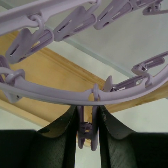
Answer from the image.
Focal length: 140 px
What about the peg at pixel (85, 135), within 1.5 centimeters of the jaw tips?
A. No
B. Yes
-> A
